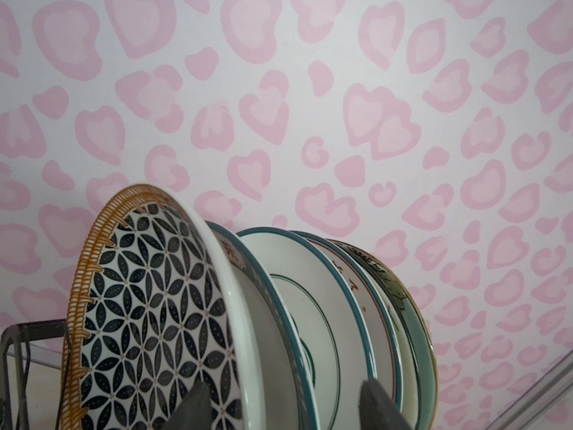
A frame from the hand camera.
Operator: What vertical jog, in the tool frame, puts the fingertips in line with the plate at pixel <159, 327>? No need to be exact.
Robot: Move the gripper 2 inches down.
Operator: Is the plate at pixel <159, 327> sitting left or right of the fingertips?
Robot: I'm going with left.
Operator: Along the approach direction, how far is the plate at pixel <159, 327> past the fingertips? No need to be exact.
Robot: 3 inches more.
